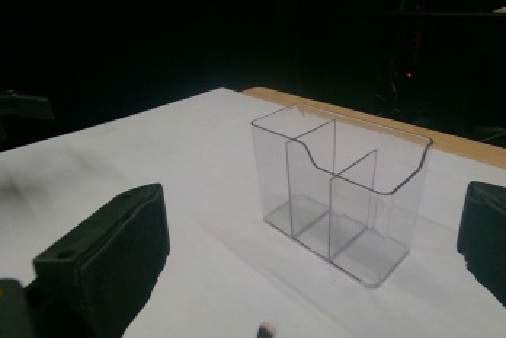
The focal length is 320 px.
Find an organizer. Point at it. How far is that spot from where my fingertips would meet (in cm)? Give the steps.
Where the fingertips would meet: pixel (309, 199), depth ≈ 11.2 cm
Organizer: pixel (333, 200), depth ≈ 22.2 cm
Ahead = object depth - fingertip depth = 22.2 - 11.2 = 11.0 cm
Right of the fingertips ≈ 2.6 cm
Down from the fingertips ≈ 0.9 cm
Distance = √(ahead² + right² + down²) = √(11.0² + 2.6² + 0.9²) = 11.3 cm
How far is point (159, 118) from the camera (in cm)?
56.7
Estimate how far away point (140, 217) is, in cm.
7.6
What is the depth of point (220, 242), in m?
0.29
